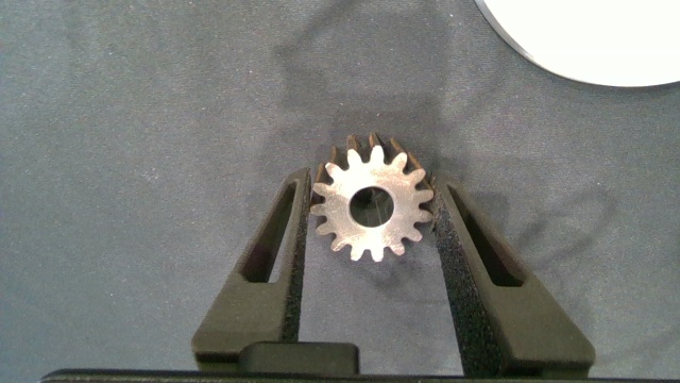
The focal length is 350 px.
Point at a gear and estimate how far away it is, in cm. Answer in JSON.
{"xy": [376, 176], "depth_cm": 11.4}
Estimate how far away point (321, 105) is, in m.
0.131
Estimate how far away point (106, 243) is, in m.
0.151
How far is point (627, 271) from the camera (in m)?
0.155
